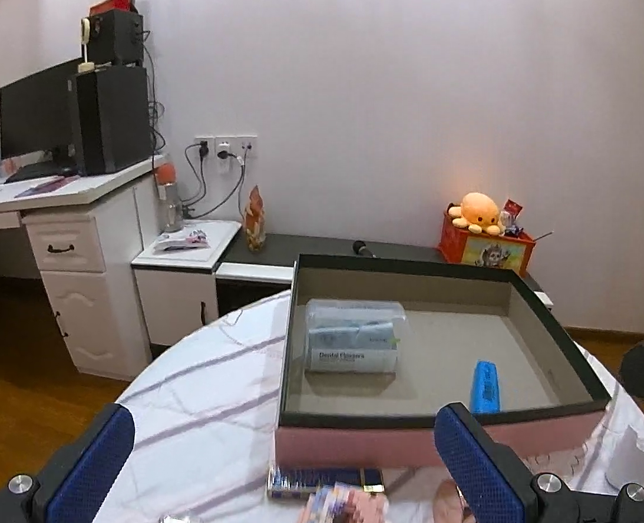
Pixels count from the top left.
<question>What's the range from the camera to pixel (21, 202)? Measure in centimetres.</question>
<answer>roughly 84.1 centimetres</answer>
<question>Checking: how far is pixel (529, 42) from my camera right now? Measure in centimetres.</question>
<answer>roughly 106.8 centimetres</answer>
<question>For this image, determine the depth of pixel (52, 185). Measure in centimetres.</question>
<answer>roughly 93.0 centimetres</answer>
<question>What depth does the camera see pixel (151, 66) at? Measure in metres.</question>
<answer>roughly 1.163 metres</answer>
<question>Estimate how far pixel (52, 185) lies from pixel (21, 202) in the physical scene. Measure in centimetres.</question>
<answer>roughly 12.4 centimetres</answer>
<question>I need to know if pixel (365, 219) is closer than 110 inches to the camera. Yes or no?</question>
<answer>yes</answer>
